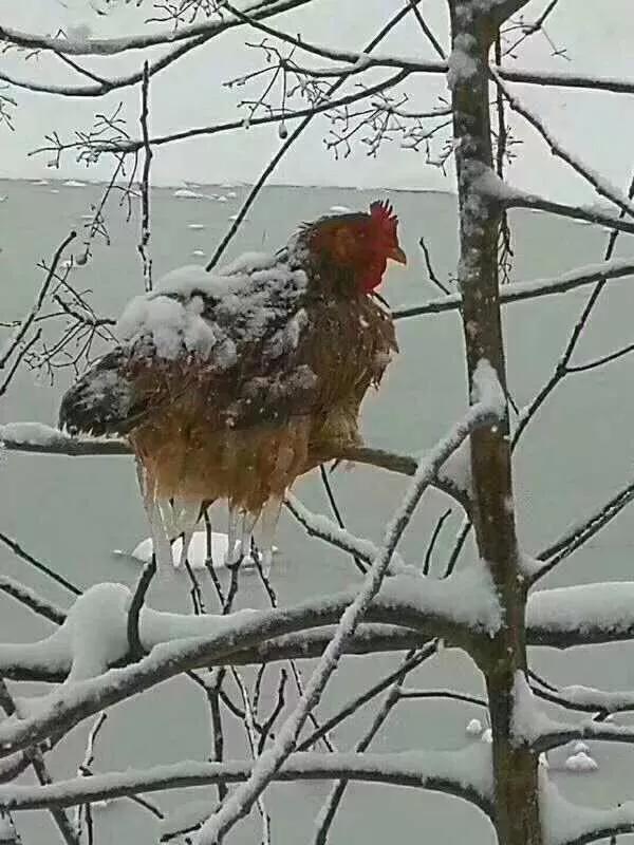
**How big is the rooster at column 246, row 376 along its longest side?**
It measures roughly 1.2 feet.

